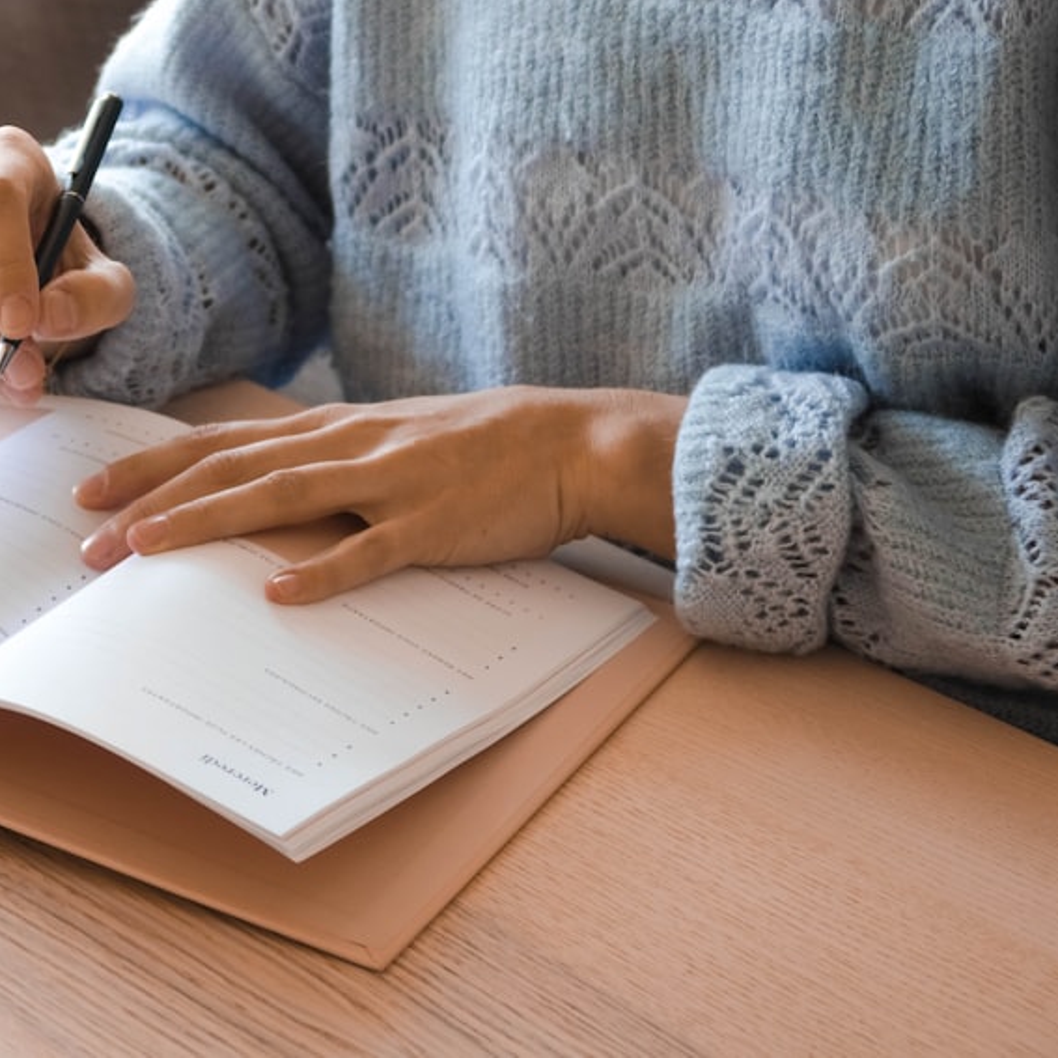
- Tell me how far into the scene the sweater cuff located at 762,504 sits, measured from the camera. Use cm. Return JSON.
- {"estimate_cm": 78.6}
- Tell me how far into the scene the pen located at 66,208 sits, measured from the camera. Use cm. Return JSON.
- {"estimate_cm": 90.1}
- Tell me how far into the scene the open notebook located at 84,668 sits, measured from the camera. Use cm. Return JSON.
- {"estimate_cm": 73.8}
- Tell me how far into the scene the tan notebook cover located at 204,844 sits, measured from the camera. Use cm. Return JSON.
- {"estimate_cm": 72.6}
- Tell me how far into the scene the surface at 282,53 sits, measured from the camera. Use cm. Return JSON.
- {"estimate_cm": 99.0}
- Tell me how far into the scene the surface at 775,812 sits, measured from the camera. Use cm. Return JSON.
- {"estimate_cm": 74.1}
